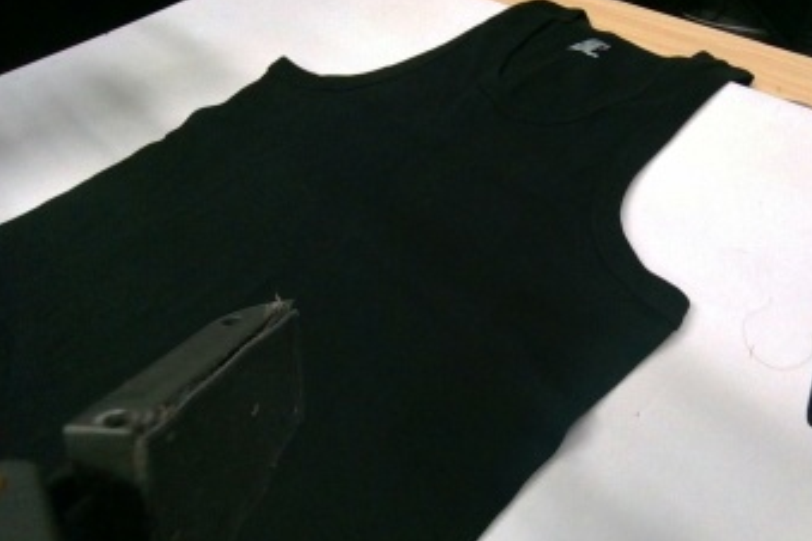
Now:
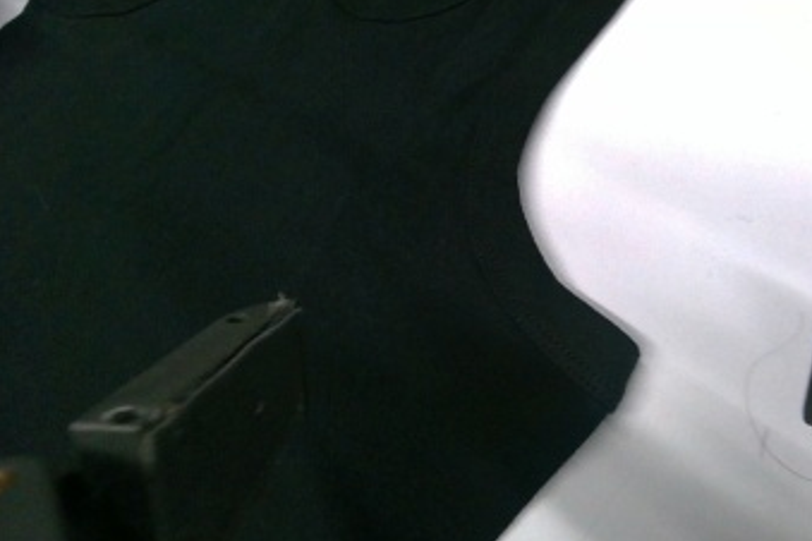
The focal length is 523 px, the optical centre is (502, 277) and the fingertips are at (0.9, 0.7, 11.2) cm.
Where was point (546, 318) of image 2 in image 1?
[640, 284]
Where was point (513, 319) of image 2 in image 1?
[622, 283]
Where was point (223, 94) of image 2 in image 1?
[424, 148]
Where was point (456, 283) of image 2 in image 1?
[588, 264]
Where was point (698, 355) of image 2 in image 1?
[716, 310]
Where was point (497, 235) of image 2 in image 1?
[610, 243]
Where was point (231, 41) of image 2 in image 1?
[425, 118]
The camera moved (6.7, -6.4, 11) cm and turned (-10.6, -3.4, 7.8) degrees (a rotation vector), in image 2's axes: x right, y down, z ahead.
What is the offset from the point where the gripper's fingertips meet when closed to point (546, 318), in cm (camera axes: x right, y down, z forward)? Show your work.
Same point in image 1: (640, 284)
Lens distortion: small
With the camera's turn undone = (640, 284) rotated by (10.6, 3.4, -7.8) degrees = (670, 164)
Disparity in y = 164 - 318 = -154 px
Pixels from centre = 164 - 277 = -113 px
Depth = (focal length × move down - pixels from centre × move ahead) / disparity = (523 × (-6.4) - (-113) × 11) / (-154) = (-3347.2 - (-1243)) / (-154) = -2104.2 / (-154) = 13.7 cm
Right of the camera = (x - centre x) × depth / focal length = (546 - 502) × 13.7 / 523 = 1.2 cm
Down from the camera = (y - centre y) × depth / focal length = (318 - 277) × 13.7 / 523 = 1.1 cm
Offset = (right, down, depth) - fingertips = (1.2, 1.1, 13.7) - (0.9, 0.7, 11.2) = (0.3, 0.4, 2.5) cm
Would the fingertips close on that exact spot? no
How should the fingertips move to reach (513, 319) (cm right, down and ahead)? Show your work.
Same point in image 1: (622, 283)
Lens distortion: small
With the camera's turn undone = (622, 283) rotated by (10.6, 3.4, -7.8) degrees = (651, 166)
Disparity in y = 166 - 319 = -153 px
Pixels from centre = 166 - 277 = -111 px
Depth = (focal length × move down - pixels from centre × move ahead) / disparity = (523 × (-6.4) - (-111) × 11) / (-153) = (-3347.2 - (-1221)) / (-153) = -2126.2 / (-153) = 13.9 cm
Right of the camera = (x - centre x) × depth / focal length = (513 - 502) × 13.9 / 523 = 0.3 cm
Down from the camera = (y - centre y) × depth / focal length = (319 - 277) × 13.9 / 523 = 1.1 cm
Offset = (right, down, depth) - fingertips = (0.3, 1.1, 13.9) - (0.9, 0.7, 11.2) = (-0.6, 0.4, 2.7) cm
Would the fingertips close on that exact spot? no
